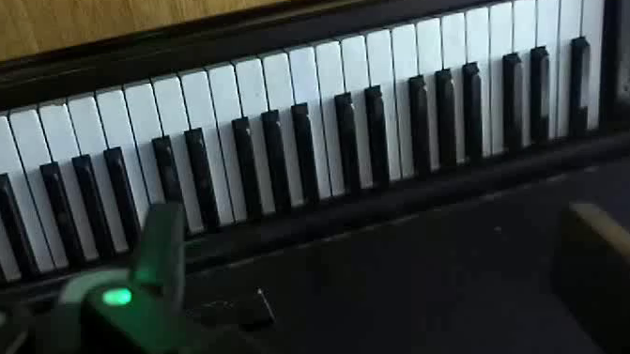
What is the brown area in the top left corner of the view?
A wood-grained surface

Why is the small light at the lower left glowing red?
The small light at the lower left is glowing green, not red.

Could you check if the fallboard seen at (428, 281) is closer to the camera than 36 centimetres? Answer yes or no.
no

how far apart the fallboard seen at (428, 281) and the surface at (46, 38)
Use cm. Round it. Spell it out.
ninety-one centimetres

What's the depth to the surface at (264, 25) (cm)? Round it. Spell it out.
fifty-eight centimetres

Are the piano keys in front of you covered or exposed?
The piano keys are exposed.

